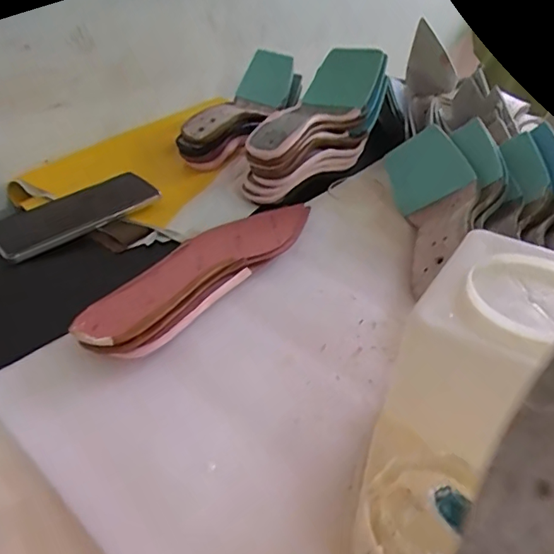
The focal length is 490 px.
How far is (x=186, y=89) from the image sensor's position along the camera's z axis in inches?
32.51

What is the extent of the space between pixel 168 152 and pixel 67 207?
13.7 cm

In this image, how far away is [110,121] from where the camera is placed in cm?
68.0

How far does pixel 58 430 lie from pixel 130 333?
7.6 centimetres

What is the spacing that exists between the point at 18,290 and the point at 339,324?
0.294 m

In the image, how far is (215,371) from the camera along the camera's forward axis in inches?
13.83

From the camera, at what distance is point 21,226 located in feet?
1.780

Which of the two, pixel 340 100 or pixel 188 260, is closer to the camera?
pixel 188 260

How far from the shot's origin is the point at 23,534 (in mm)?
263

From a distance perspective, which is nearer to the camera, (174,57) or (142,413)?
(142,413)

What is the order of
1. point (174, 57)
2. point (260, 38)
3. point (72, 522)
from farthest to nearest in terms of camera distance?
point (260, 38) → point (174, 57) → point (72, 522)

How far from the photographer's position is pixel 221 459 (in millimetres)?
311

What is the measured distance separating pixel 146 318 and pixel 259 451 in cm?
12.5

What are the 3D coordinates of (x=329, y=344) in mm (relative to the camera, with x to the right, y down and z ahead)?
(40, 52, 378)

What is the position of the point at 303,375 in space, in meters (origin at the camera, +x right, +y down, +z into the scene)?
(0.019, 0.071, 0.355)

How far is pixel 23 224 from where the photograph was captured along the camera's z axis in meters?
0.540

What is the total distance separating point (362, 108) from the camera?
0.591 m

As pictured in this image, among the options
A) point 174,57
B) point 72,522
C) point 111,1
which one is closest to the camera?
point 72,522

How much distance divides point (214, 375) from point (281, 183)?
0.252 meters

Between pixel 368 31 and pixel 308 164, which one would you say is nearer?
pixel 308 164

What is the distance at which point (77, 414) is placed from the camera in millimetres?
324

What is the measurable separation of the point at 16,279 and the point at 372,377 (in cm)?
32.7

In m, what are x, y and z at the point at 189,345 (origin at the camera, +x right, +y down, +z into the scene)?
(-0.064, 0.050, 0.363)
